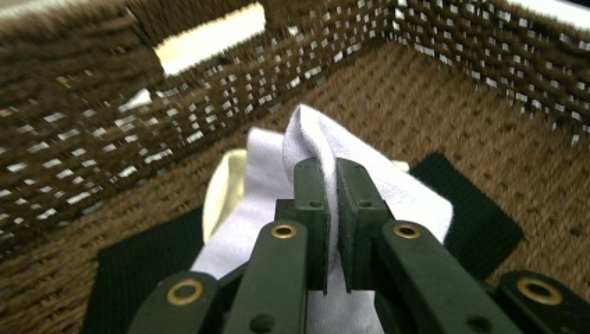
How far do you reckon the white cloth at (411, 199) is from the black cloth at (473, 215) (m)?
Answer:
0.080 m
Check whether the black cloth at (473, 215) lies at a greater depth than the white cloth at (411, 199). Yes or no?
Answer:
yes
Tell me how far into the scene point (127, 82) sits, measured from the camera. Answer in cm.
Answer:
16.8 cm
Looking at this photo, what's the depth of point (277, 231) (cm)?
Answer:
7.0 cm
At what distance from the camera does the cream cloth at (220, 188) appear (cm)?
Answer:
17.4 cm
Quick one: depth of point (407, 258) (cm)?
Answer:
6.1 cm
